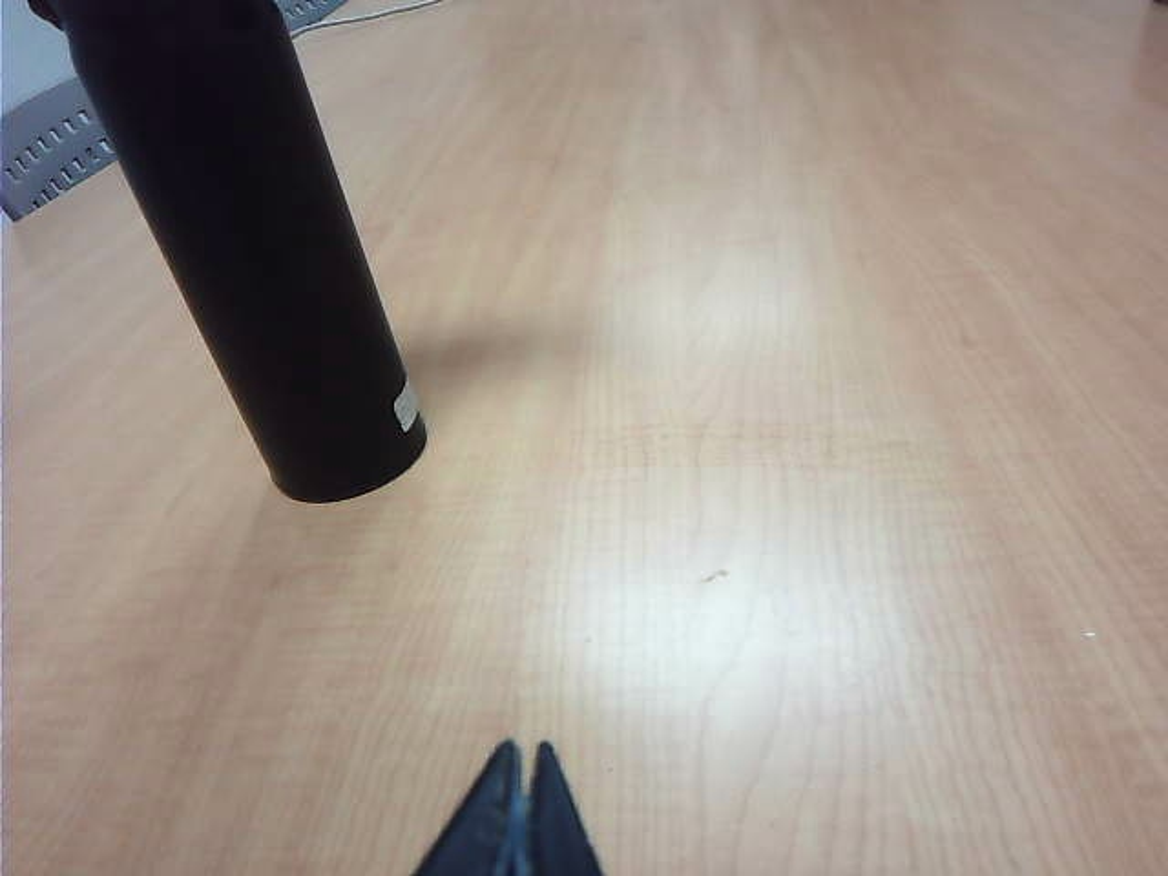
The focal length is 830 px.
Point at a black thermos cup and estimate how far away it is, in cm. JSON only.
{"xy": [196, 90], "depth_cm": 23.9}
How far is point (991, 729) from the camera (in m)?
0.207
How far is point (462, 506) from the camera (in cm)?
31.2
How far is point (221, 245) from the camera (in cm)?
26.6
